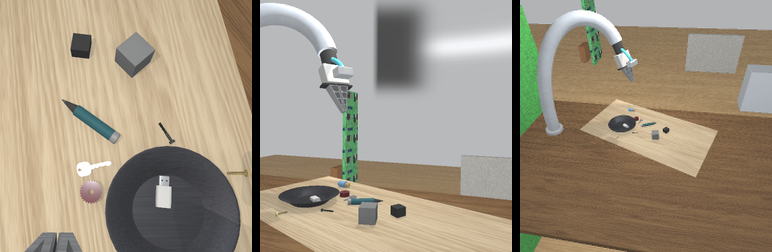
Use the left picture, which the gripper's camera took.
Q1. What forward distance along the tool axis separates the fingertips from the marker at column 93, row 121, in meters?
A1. Still 0.248 m.

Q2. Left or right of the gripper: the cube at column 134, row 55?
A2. The cube at column 134, row 55? right.

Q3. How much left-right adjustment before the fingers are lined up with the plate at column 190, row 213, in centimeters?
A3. Roughly 13.4 cm to the right.

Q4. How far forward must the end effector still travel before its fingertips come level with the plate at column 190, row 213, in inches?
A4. Still 8.2 in.

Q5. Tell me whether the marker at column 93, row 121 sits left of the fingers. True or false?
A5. false

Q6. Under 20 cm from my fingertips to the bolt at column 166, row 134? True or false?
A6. false

